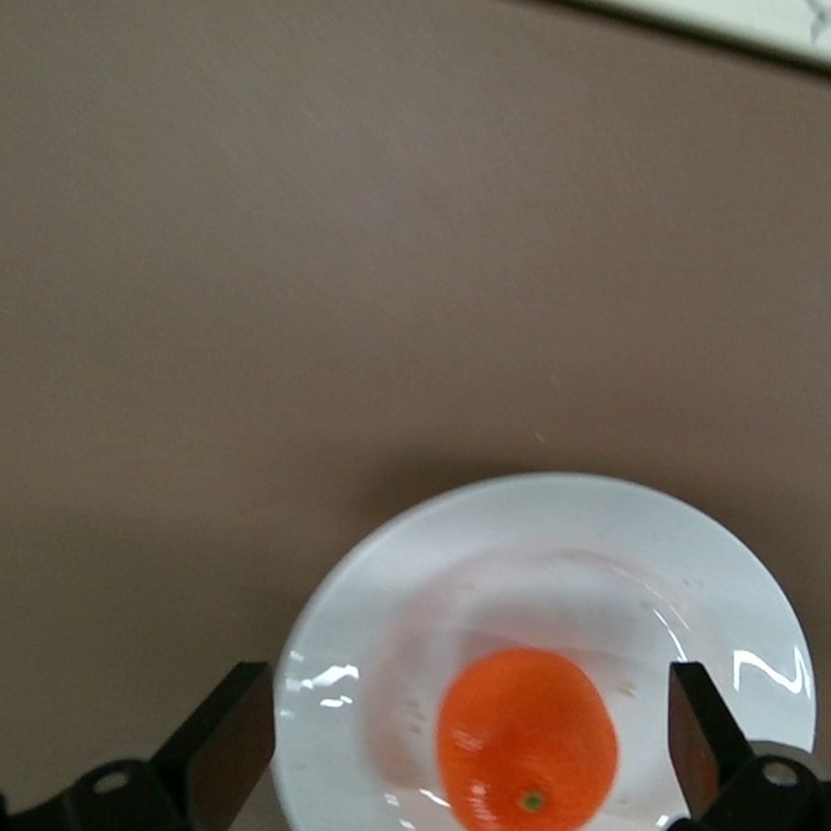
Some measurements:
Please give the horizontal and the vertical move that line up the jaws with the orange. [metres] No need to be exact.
right 0.01 meters, down 0.07 meters
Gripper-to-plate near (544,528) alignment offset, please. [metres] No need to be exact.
right 0.02 meters, up 0.01 meters
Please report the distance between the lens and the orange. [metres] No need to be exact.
approximately 0.24 meters
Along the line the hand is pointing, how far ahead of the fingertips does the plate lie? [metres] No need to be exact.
approximately 0.11 meters
